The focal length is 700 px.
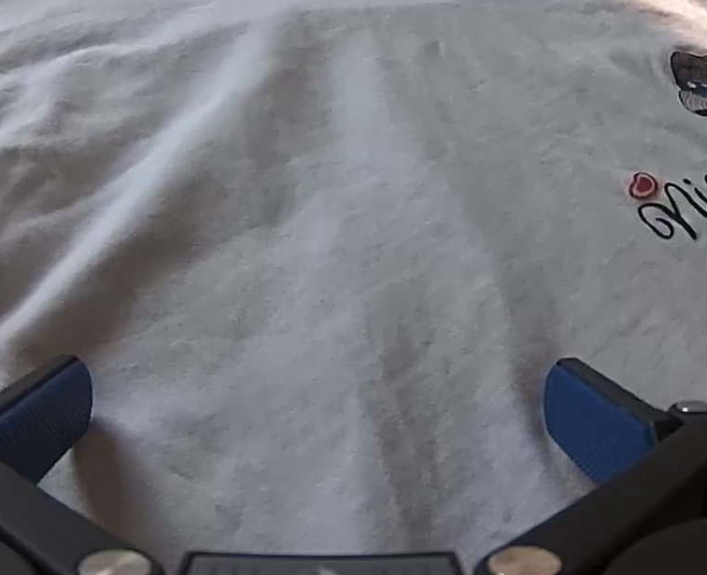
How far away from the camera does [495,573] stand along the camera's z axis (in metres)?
0.066

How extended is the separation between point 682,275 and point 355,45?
0.153m

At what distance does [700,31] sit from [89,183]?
31.3 cm

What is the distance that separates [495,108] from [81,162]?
5.82 inches

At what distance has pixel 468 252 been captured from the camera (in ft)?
0.637

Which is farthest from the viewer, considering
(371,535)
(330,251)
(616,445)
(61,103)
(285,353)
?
(61,103)

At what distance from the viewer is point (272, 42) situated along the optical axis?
26.0 cm

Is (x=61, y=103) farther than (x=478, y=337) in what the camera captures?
Yes

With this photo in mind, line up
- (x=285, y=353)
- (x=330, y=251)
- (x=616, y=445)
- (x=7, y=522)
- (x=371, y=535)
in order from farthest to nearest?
(x=330, y=251)
(x=285, y=353)
(x=371, y=535)
(x=616, y=445)
(x=7, y=522)

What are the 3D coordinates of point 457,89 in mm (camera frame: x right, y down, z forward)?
(40, -74, 254)

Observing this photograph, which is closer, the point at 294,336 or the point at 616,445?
the point at 616,445

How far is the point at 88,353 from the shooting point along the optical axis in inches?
6.20

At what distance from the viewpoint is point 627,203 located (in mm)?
220

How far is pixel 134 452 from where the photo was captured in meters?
0.143

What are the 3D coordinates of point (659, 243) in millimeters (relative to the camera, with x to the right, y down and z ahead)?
(99, -12, 209)

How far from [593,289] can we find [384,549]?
9.9cm

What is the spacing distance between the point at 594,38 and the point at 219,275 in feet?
0.717

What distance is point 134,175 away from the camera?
203 mm

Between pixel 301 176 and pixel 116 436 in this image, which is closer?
pixel 116 436

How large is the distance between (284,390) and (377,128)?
0.351 feet

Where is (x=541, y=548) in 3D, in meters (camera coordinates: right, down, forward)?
(0.020, 0.028, 0.070)

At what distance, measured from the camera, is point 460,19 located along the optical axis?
29.2 centimetres

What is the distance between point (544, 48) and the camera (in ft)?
0.931
